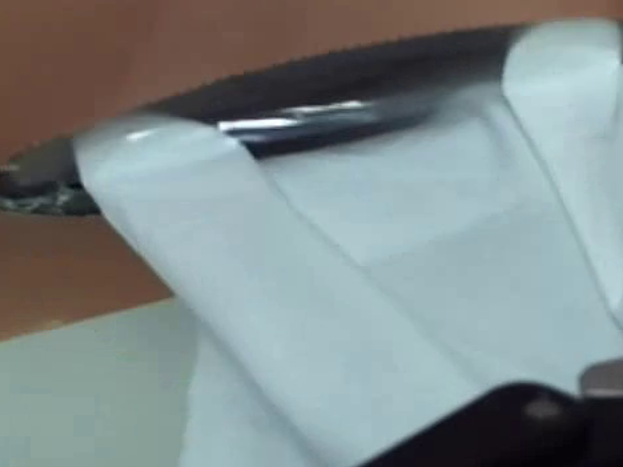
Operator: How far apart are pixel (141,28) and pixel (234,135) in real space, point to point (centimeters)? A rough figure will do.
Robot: Approximately 3 centimeters.
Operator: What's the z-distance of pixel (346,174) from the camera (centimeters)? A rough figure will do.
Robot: The camera is 22 centimeters from pixel (346,174).
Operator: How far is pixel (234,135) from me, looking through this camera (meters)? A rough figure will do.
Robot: It's about 0.22 meters away.
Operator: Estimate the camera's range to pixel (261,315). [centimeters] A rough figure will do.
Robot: I'd say 19 centimeters.
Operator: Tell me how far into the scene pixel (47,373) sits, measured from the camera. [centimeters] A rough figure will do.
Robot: About 52 centimeters from the camera.
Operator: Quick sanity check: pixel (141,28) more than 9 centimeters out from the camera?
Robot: Yes.
